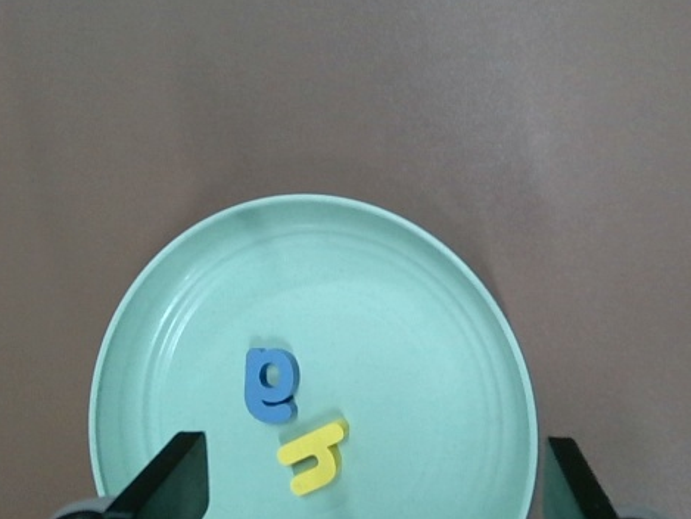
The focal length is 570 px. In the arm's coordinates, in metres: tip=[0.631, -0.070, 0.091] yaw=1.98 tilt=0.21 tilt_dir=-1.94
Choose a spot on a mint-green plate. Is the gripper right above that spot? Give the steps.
Mint-green plate: at (402, 344)
Where the gripper would land: (421, 399)
Offset right in the image ≈ -0.008 m
Offset up in the image ≈ 0.024 m
Image right, in the arm's axes = (cos(yaw), sin(yaw)) = (cos(1.98), sin(1.98)) = (-0.398, 0.917)
Image up, in the arm's axes = (-sin(yaw), cos(yaw)) = (-0.917, -0.398)
Move = offset right × image right + offset up × image up = -0.008 × (-0.398, 0.917) + 0.024 × (-0.917, -0.398) = (-0.019, -0.017) m
Goal = tip + move = (0.631, -0.070) + (-0.019, -0.017) = (0.612, -0.087) m
Distance to move = √((-0.019)² + (-0.017)²) = 0.025 m
Lined up (within 0.02 m)? 0.025 ≥ 0.02, so no
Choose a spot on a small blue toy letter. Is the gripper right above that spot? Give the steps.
Small blue toy letter: at (268, 403)
Where the gripper would land: (421, 399)
Offset right in the image ≈ -0.070 m
Offset up in the image ≈ -0.001 m
Image right, in the arm's axes = (cos(yaw), sin(yaw)) = (cos(1.98), sin(1.98)) = (-0.398, 0.917)
Image up, in the arm's axes = (-sin(yaw), cos(yaw)) = (-0.917, -0.398)
Move = offset right × image right + offset up × image up = -0.070 × (-0.398, 0.917) + (-0.001) × (-0.917, -0.398) = (0.029, -0.064) m
Goal = tip + move = (0.631, -0.070) + (0.029, -0.064) = (0.660, -0.134) m
Distance to move = √(0.029² + (-0.064)²) = 0.070 m
Lined up (within 0.02 m)? 0.070 ≥ 0.02, so no
